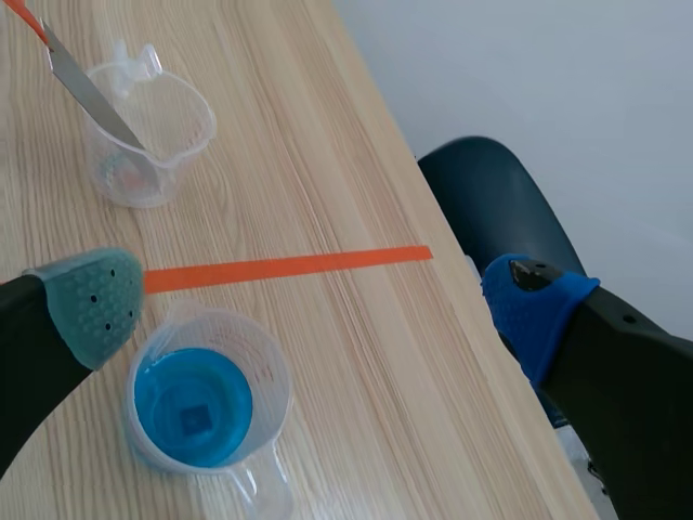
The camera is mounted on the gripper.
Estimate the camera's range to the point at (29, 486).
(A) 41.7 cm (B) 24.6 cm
B
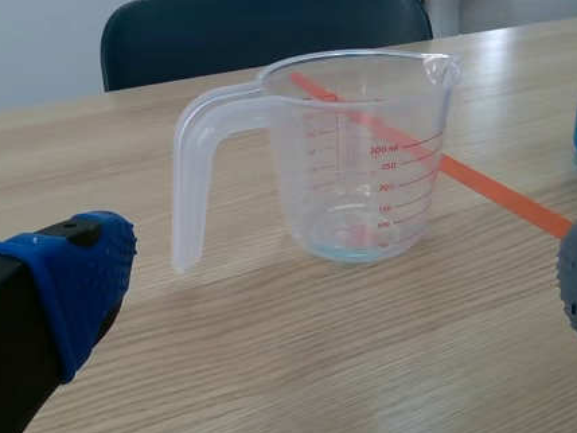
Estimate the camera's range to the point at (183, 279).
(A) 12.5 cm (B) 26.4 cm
B
